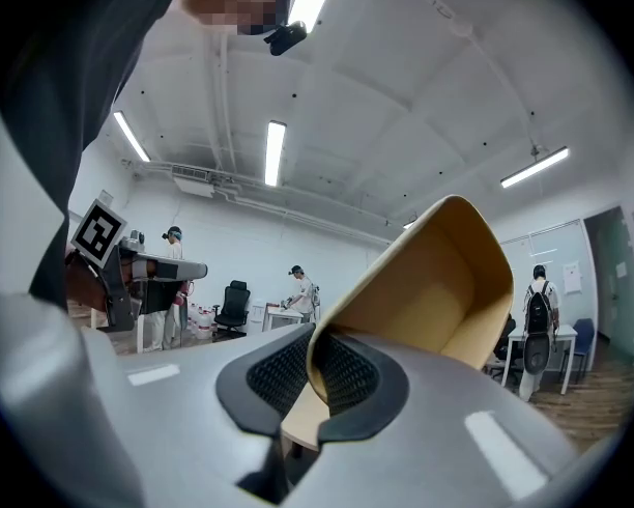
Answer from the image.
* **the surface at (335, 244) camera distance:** 433.8 cm
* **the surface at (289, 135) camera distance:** 259.4 cm
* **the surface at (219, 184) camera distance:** 307.9 cm
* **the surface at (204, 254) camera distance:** 321.9 cm
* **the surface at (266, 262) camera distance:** 363.9 cm
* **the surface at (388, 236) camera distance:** 481.6 cm
